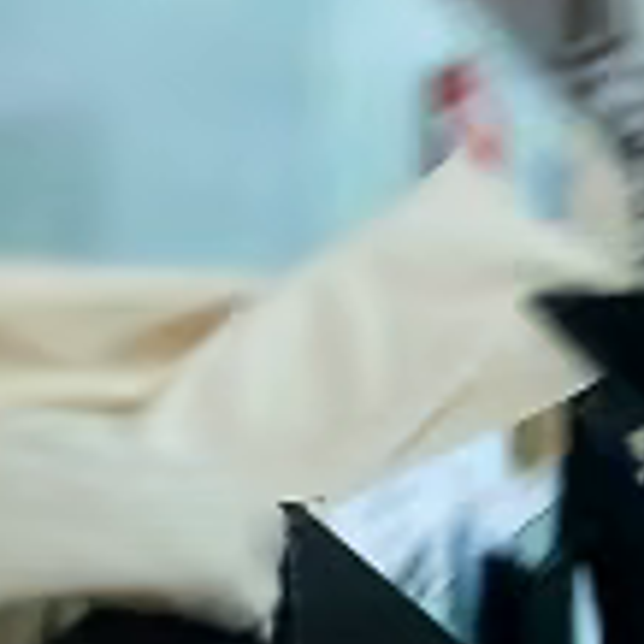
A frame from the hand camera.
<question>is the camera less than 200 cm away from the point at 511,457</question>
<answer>Yes.</answer>
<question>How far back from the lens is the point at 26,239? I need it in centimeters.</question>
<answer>60.2 cm.</answer>
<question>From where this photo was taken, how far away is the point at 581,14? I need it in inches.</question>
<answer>207.7 in.</answer>
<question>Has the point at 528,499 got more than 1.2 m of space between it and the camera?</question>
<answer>Yes.</answer>
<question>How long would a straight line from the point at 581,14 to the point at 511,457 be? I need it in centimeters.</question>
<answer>402.5 cm.</answer>
